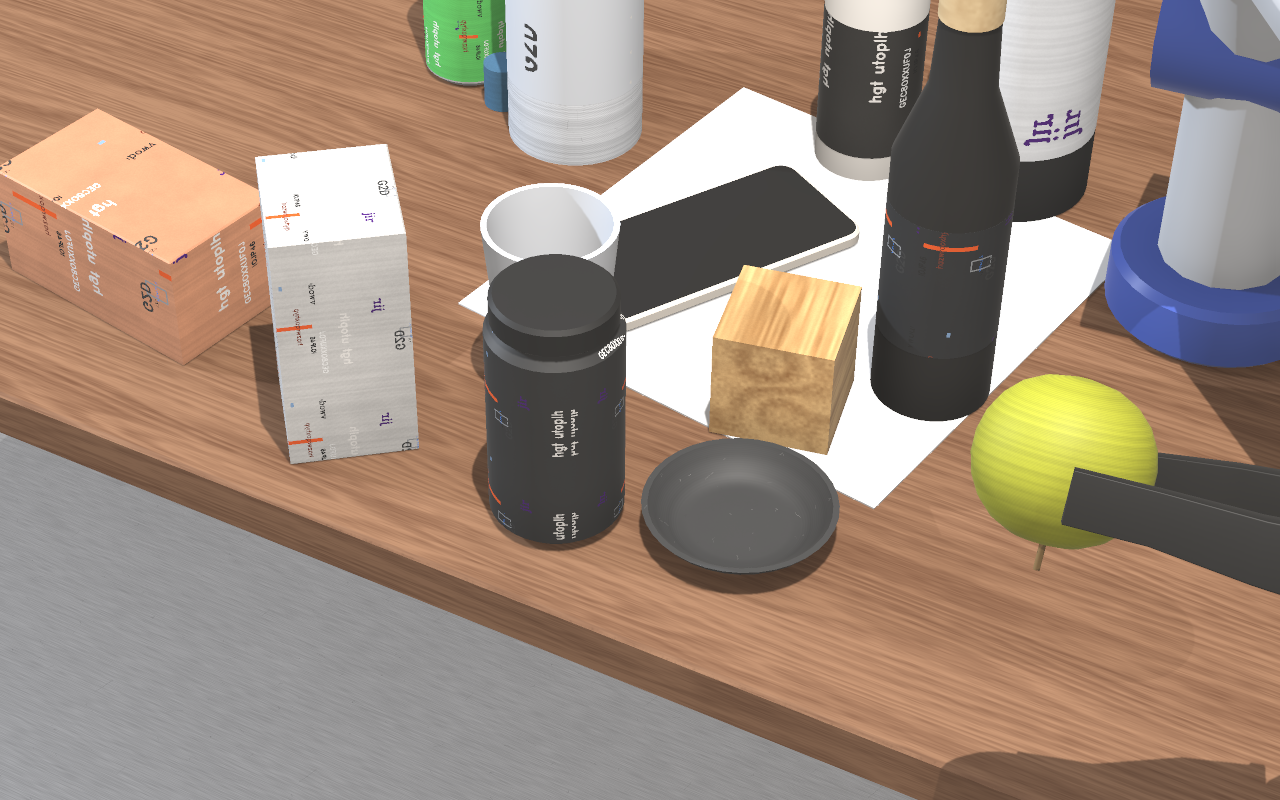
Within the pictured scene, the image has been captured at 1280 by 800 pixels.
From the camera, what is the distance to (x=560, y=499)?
1.139 metres

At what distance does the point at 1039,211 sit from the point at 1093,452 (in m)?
0.530

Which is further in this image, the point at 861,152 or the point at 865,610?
the point at 861,152

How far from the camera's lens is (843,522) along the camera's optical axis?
117.9 centimetres

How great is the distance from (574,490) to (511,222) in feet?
0.493

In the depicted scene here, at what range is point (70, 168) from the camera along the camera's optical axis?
1.278 metres

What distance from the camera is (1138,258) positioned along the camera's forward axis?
1279 millimetres

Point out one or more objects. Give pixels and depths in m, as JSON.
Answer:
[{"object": "bowl", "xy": [740, 506], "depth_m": 1.180}, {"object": "box", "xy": [339, 302], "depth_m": 1.148}]

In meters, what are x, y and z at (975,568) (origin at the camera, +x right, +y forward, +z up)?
(0.155, 1.156, -0.078)

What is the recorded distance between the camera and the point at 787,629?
3.690 ft

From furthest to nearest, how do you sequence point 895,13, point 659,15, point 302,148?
point 659,15 > point 302,148 > point 895,13

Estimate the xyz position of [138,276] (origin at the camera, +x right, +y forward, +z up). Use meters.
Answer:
(-0.249, 1.243, 0.061)

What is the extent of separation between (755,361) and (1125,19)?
0.463 m

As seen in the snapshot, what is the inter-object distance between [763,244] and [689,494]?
19.7cm

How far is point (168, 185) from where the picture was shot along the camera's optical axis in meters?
1.268

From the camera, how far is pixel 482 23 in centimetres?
142.9

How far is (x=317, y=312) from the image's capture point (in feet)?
3.770

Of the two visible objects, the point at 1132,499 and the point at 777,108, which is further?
the point at 777,108
